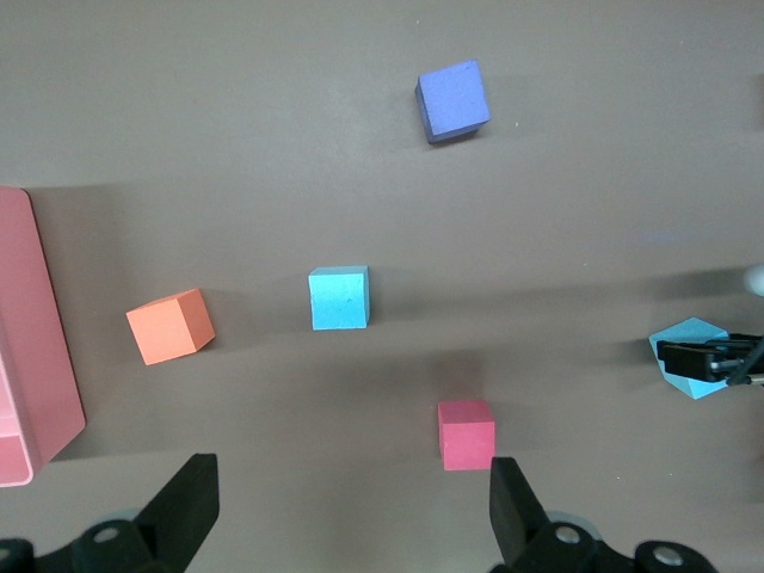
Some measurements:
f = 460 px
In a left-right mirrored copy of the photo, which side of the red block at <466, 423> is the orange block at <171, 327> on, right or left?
right
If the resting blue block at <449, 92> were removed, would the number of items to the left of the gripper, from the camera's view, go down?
no
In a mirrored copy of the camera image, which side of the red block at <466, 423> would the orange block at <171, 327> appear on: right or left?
right
